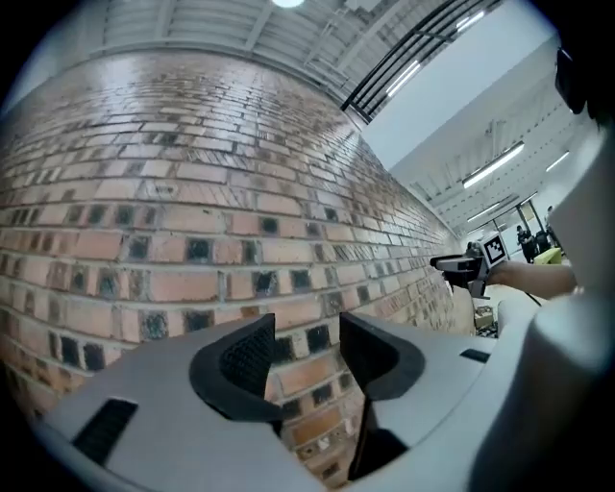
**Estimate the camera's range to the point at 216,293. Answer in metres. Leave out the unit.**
0.206

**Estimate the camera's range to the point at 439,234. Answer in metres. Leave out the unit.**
1.475

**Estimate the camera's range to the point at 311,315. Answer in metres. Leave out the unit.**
0.271

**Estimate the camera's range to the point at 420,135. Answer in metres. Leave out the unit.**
0.810

